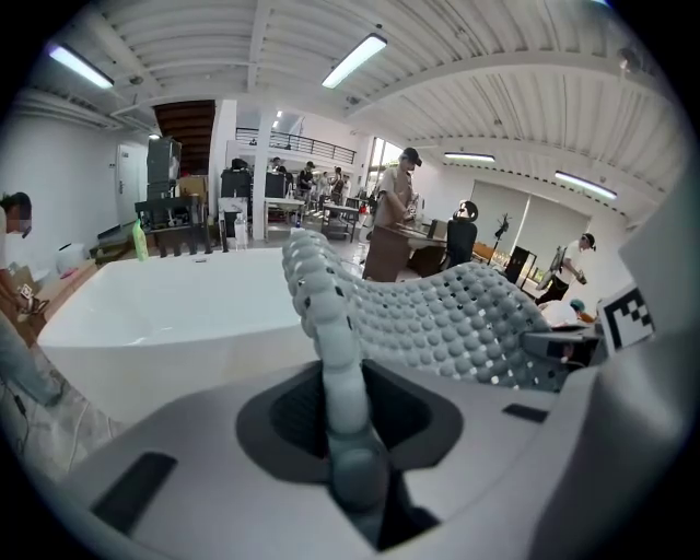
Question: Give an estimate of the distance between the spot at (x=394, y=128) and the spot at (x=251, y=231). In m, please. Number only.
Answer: 3.91

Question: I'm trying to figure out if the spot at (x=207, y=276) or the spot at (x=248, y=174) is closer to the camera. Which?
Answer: spot at (x=207, y=276)

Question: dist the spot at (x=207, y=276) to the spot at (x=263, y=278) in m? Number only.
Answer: 0.27

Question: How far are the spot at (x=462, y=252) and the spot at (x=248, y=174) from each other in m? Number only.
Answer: 3.50

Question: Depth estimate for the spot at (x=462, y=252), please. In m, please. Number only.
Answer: 1.24

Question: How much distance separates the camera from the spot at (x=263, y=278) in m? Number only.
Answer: 0.68

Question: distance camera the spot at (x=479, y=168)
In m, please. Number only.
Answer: 3.30

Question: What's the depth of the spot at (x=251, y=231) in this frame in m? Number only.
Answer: 2.93

